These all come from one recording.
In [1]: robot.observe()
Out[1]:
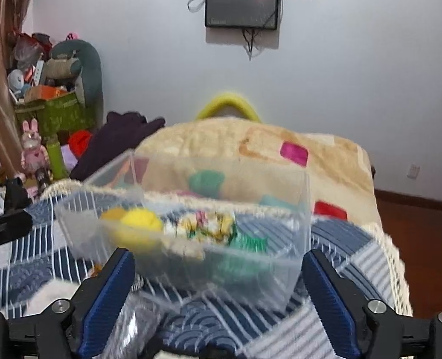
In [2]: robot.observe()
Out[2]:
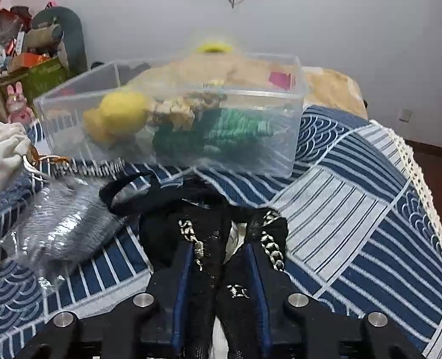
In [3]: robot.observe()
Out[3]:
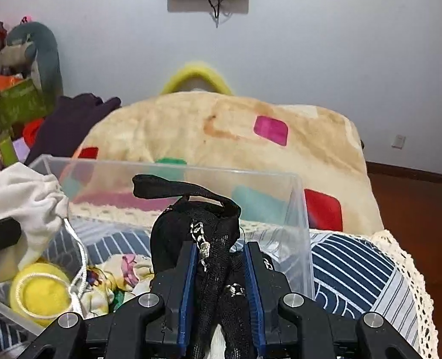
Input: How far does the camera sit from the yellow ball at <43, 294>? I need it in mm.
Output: ~122 mm
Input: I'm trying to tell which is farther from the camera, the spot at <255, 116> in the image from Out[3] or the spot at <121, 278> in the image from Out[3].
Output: the spot at <255, 116> in the image from Out[3]
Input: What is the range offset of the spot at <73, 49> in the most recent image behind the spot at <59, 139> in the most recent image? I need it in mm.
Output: ~689 mm
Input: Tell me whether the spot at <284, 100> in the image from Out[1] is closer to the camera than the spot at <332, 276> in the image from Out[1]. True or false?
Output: false
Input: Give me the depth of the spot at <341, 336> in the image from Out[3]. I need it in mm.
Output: ~61 mm
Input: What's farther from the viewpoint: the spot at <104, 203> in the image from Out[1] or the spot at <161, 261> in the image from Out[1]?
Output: the spot at <104, 203> in the image from Out[1]
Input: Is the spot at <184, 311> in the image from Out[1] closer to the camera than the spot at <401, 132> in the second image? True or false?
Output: true
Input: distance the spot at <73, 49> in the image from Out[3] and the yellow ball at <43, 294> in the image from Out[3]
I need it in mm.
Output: ~1670 mm
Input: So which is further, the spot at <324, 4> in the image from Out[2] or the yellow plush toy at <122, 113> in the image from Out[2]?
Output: the spot at <324, 4> in the image from Out[2]
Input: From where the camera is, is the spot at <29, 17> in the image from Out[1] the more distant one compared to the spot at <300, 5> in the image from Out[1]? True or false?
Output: true
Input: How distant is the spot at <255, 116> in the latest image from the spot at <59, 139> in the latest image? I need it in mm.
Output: ~526 mm
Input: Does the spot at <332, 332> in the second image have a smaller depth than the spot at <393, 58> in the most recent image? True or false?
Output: true
